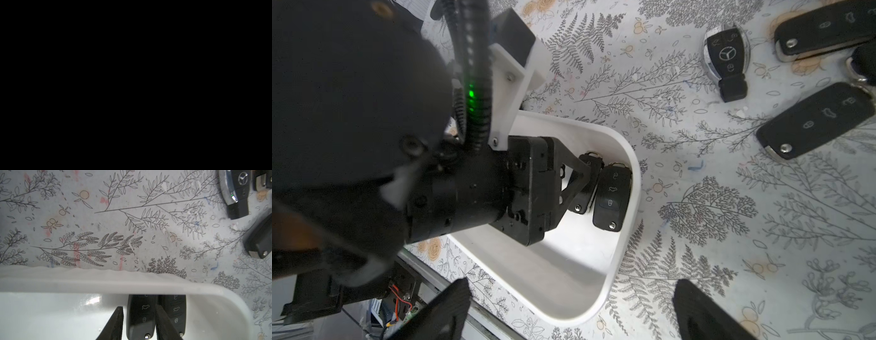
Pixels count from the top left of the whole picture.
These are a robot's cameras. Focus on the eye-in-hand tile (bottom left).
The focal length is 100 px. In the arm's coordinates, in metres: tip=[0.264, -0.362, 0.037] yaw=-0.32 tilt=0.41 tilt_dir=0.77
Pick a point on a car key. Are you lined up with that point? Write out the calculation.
Car key: at (140, 316)
Where the gripper would land: (137, 308)
Error right in the image ≈ 0.004 m
Error up in the image ≈ -0.009 m
Image right, in the arm's axes = (cos(yaw), sin(yaw)) = (cos(-0.32), sin(-0.32)) = (0.949, -0.315)
Image up, in the arm's axes = (-sin(yaw), cos(yaw)) = (0.315, 0.949)
Move = error right × image right + error up × image up = 0.004 × (0.949, -0.315) + (-0.009) × (0.315, 0.949) = (0.001, -0.010) m
Target = tip + move = (0.264, -0.362) + (0.001, -0.010) = (0.265, -0.372) m
Length of the move = √(0.001² + (-0.010)²) = 0.010 m
Lined up (within 0.02 m)? 0.010 < 0.02, so yes
